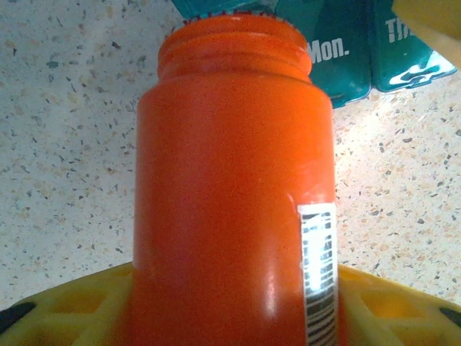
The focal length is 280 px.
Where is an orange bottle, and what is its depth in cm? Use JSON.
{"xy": [234, 261], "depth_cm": 5.3}
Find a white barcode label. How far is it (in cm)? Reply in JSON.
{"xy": [319, 264], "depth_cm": 5.9}
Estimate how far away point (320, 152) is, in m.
0.062
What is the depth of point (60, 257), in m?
0.157
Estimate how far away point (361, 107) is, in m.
0.123
